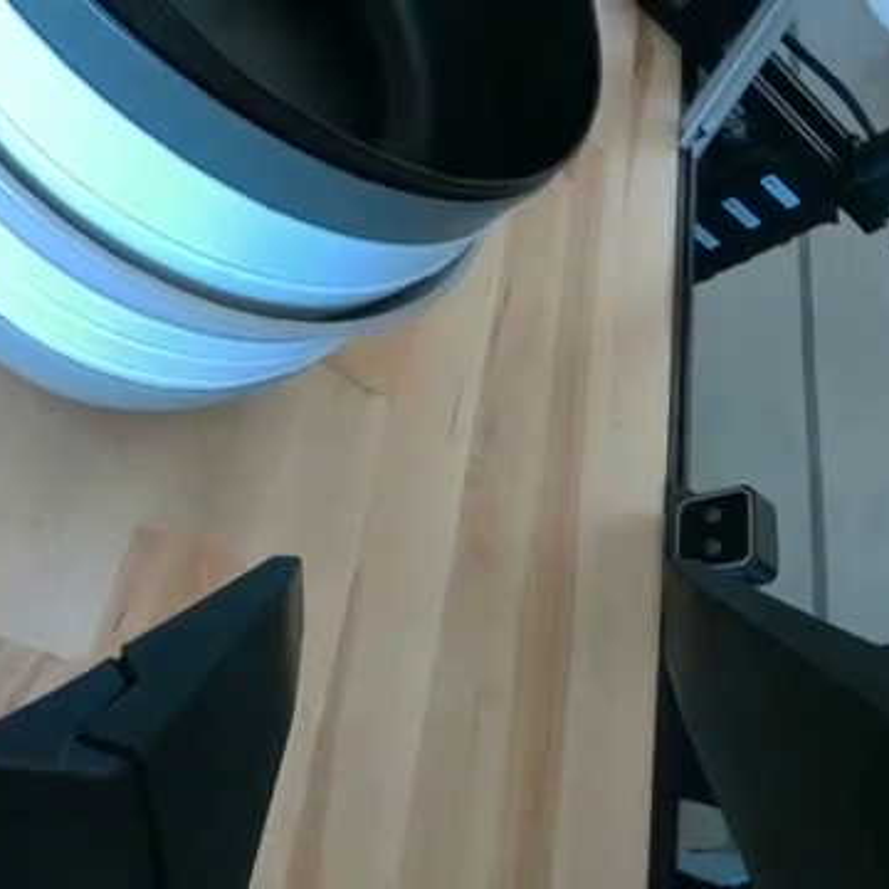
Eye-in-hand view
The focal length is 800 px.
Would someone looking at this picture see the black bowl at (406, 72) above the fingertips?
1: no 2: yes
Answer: 2: yes
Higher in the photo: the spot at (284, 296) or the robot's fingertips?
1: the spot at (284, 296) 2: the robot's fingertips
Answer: 1: the spot at (284, 296)
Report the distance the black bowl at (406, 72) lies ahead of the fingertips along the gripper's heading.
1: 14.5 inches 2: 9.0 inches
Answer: 2: 9.0 inches
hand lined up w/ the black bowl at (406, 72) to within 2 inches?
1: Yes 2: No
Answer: 2: No
